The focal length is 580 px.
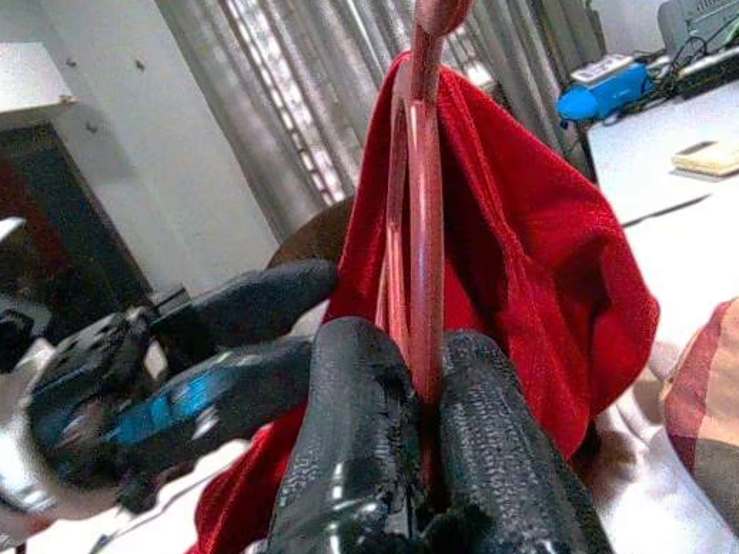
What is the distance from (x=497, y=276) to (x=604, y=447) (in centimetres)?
16.1

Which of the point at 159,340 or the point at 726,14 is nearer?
the point at 159,340

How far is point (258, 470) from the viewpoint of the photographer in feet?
0.686

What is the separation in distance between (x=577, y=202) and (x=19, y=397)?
0.222 m

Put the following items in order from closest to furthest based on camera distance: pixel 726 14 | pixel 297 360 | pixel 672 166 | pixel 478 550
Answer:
pixel 478 550
pixel 297 360
pixel 672 166
pixel 726 14

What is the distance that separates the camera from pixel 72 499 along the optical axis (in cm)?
20.5

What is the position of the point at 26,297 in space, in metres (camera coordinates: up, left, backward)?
(-0.007, 0.118, -0.198)

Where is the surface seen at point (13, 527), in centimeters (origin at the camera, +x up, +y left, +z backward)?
(-9.9, 14.1, -22.4)

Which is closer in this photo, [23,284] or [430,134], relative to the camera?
[430,134]

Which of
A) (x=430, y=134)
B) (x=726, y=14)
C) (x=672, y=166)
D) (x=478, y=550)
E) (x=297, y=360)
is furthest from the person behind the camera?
(x=726, y=14)

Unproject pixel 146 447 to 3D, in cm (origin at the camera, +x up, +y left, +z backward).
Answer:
(-5.6, 7.3, -18.7)

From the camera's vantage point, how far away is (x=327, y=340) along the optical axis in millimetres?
84

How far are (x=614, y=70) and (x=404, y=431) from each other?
51.97 inches

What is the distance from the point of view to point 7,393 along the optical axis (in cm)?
20.0

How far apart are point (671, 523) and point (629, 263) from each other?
111 millimetres

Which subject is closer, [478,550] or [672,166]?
[478,550]

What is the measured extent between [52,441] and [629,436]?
0.269 m

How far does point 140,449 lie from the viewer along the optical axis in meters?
0.187

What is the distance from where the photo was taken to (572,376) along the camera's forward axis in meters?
0.229

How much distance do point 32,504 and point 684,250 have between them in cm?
43.5

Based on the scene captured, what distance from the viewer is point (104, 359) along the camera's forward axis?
0.203m

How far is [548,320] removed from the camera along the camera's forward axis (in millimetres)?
220

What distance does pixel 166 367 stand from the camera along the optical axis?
0.236 meters
